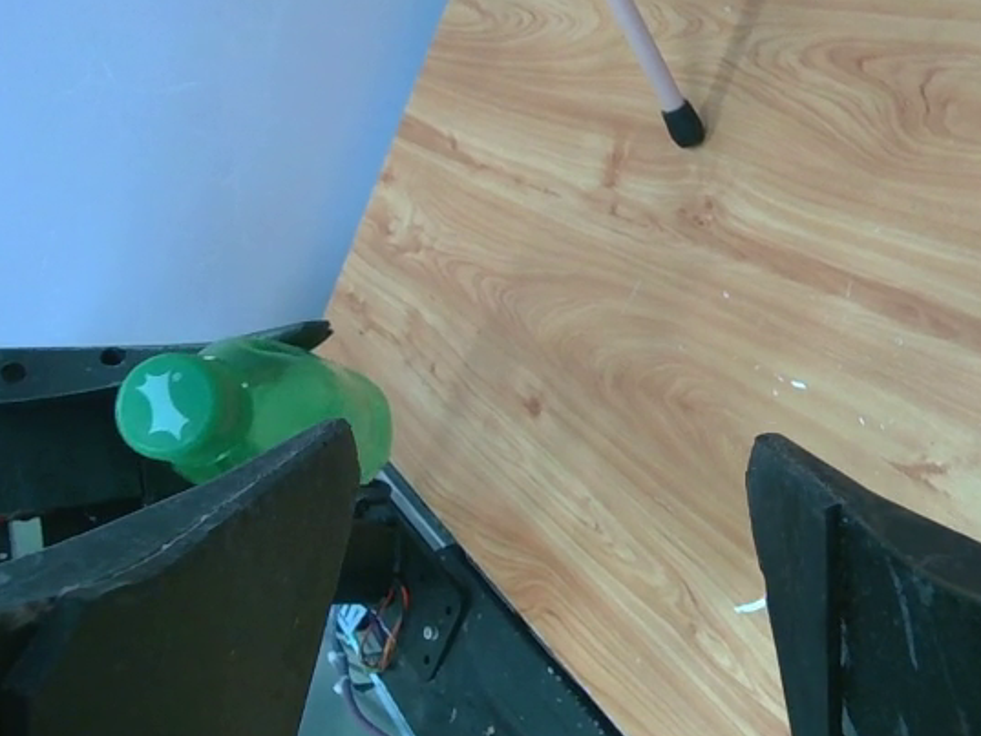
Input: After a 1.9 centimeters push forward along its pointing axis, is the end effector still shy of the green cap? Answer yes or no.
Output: yes
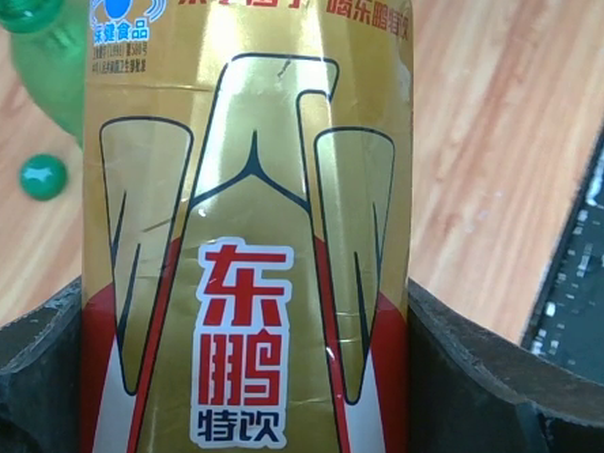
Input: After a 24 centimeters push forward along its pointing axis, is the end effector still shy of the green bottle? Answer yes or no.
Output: no
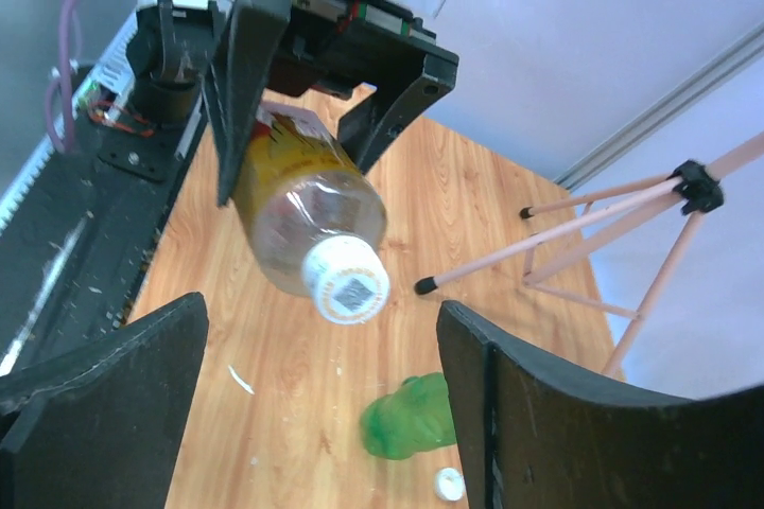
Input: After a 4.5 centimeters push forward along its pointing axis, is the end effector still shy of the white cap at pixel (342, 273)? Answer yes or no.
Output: no
